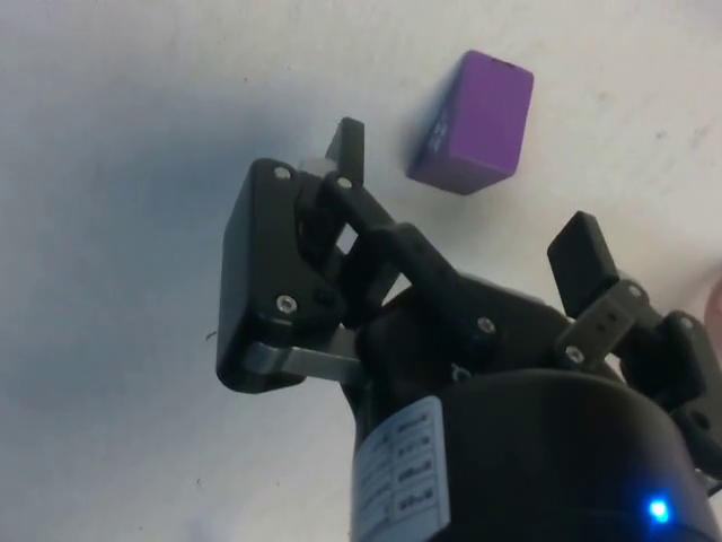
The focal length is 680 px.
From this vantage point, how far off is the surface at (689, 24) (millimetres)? 256 mm
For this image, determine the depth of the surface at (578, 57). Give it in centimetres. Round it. 26 cm
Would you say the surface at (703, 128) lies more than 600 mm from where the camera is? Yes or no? No
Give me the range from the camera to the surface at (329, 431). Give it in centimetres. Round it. 39 cm
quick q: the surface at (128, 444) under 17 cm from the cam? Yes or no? No
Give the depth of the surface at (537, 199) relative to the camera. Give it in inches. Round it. 12 in
